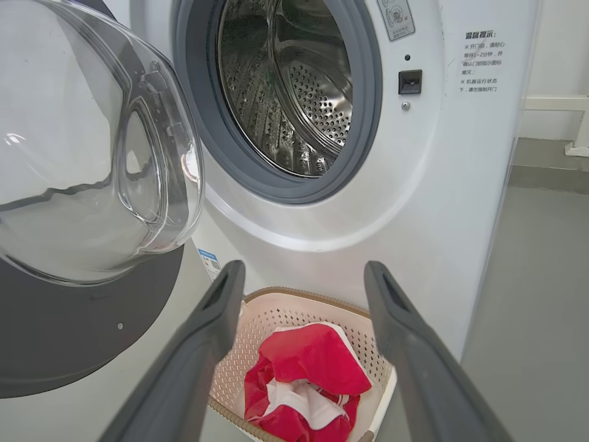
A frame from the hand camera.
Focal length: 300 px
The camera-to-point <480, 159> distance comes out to 0.27 m.
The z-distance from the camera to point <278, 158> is 0.56 m.
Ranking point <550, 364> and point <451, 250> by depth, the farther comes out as point <550, 364>.
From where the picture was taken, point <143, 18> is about 0.41 m away.
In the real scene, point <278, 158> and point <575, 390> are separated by 0.59 m, point to point.
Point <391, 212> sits 0.36 m from the camera.
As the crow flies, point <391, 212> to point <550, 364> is 0.39 m.
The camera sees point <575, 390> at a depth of 0.42 m.
